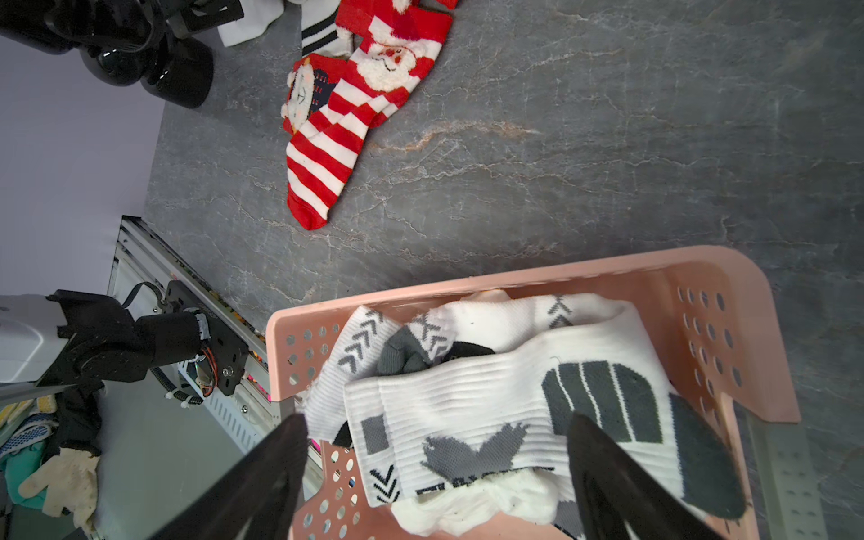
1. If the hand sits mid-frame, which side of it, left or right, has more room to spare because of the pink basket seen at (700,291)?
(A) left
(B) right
A
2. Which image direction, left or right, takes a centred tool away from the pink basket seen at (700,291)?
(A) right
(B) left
B
